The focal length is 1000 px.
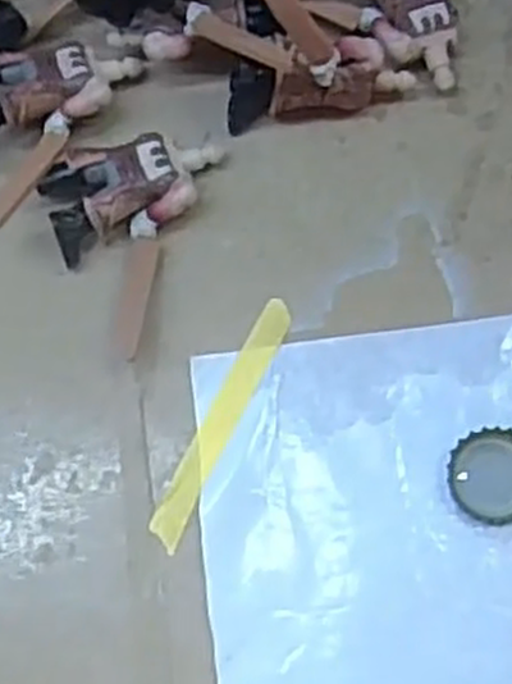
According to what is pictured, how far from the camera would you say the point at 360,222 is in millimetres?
330

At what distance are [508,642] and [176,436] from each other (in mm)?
118

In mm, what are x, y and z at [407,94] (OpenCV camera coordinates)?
(52, -85, 339)

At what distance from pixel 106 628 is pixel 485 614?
0.113m

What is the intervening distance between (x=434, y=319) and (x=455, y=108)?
0.248 feet

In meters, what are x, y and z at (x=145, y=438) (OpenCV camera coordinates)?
(-0.034, 0.030, 0.315)

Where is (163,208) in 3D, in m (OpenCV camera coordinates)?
(-0.030, -0.043, 0.324)

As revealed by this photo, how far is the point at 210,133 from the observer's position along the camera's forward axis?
1.123ft

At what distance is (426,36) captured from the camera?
1.078 feet

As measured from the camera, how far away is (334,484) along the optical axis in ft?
1.009

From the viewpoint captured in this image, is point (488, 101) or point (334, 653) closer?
point (334, 653)

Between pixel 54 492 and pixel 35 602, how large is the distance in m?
0.033

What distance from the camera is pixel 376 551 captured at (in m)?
0.303

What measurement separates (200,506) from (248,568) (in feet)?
0.077

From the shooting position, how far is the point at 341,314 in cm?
32.1

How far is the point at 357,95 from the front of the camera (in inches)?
12.82

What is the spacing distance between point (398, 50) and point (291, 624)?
7.33 inches

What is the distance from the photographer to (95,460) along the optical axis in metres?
0.315

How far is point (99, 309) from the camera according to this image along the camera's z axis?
327 millimetres
